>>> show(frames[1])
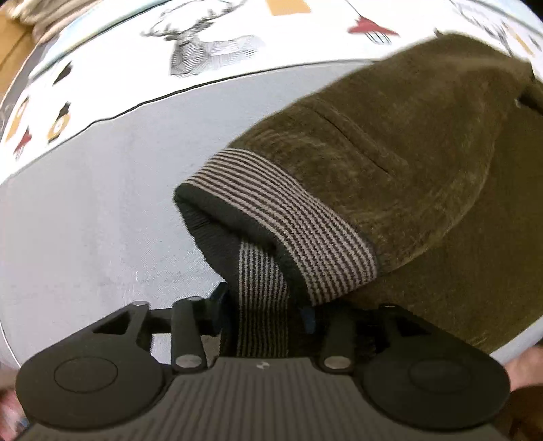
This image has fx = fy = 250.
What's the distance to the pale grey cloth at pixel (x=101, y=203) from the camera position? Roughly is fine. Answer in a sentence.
The distance from the camera to the pale grey cloth at pixel (x=101, y=203) is 23 centimetres.
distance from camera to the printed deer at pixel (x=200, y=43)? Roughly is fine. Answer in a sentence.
The depth of the printed deer at pixel (x=200, y=43) is 27 centimetres.
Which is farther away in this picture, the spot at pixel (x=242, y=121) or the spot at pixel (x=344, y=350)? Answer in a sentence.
Measured from the camera, the farther of the spot at pixel (x=242, y=121) and the spot at pixel (x=344, y=350) is the spot at pixel (x=242, y=121).
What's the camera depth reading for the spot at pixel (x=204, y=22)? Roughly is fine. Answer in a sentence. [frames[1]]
Along the camera's viewing axis, the spot at pixel (x=204, y=22) is 28 centimetres out.
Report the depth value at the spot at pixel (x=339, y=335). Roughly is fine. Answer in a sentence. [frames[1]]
The camera sees the spot at pixel (x=339, y=335) at a depth of 7 centimetres.
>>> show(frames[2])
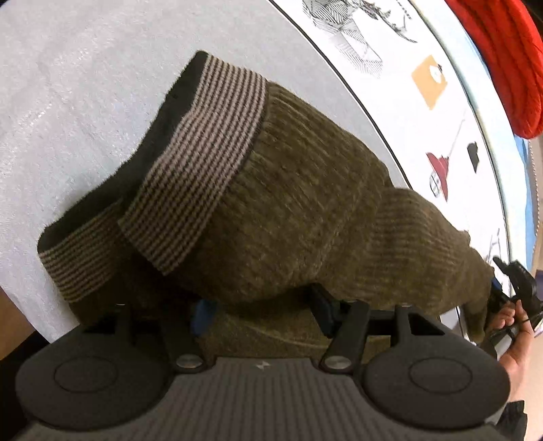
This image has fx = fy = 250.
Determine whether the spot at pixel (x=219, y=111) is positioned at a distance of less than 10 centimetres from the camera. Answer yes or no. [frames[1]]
no
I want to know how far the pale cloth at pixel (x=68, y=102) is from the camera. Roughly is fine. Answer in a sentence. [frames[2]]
From where the picture was taken, the pale cloth at pixel (x=68, y=102) is about 12 centimetres away.
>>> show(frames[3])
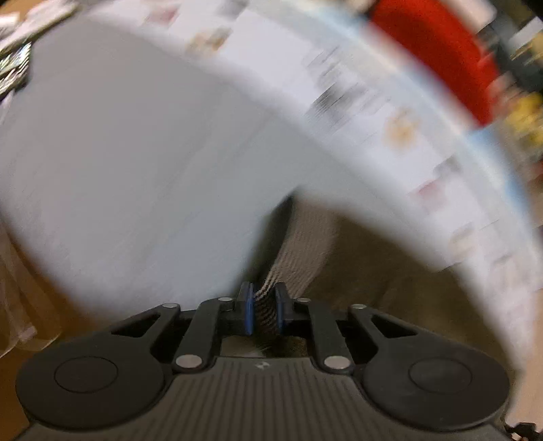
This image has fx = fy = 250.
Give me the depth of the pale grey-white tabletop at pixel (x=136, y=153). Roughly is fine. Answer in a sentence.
As far as I can tell, the pale grey-white tabletop at pixel (x=136, y=153) is 23 centimetres from the camera.
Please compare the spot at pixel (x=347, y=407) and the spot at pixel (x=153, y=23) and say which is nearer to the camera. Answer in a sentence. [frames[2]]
Weighing the spot at pixel (x=347, y=407) against the spot at pixel (x=153, y=23) for camera distance, the nearer is the spot at pixel (x=347, y=407).
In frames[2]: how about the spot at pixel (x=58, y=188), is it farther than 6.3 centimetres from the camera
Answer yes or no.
yes
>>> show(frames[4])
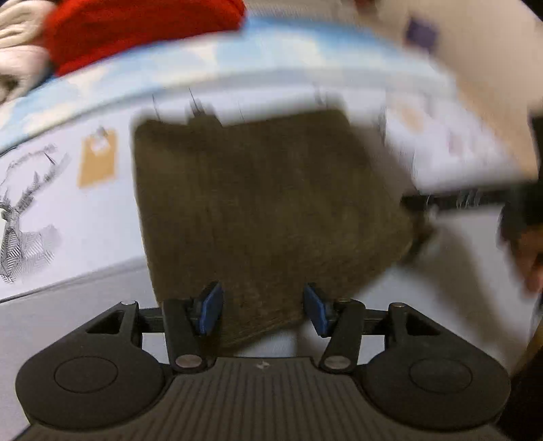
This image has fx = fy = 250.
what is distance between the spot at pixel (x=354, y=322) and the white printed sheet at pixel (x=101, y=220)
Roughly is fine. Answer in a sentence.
A string stretched from the spot at pixel (x=354, y=322) to the white printed sheet at pixel (x=101, y=220) would measure 28 centimetres.
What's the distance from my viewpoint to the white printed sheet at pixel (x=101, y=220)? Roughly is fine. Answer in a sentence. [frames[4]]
The distance between the lens and the white printed sheet at pixel (x=101, y=220) is 24 centimetres.
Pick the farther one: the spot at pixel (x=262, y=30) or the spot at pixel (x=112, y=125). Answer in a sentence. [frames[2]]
Between the spot at pixel (x=262, y=30) and the spot at pixel (x=112, y=125), the object deeper in the scene is the spot at pixel (x=262, y=30).
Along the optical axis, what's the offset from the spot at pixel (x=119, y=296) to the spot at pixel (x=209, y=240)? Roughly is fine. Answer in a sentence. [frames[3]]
Subtracting the depth of the spot at pixel (x=119, y=296) from that of the spot at pixel (x=209, y=240) gives 4 centimetres.
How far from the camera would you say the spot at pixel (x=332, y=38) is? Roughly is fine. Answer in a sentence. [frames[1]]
The range from the camera to the spot at pixel (x=332, y=38) is 24 centimetres.
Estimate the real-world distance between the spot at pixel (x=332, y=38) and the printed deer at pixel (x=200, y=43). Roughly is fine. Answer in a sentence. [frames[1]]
The actual distance between the spot at pixel (x=332, y=38) and the printed deer at pixel (x=200, y=43) is close to 17 centimetres.
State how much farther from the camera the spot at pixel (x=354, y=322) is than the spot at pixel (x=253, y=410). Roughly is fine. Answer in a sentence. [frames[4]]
The range offset of the spot at pixel (x=354, y=322) beyond the spot at pixel (x=253, y=410) is 4 centimetres.
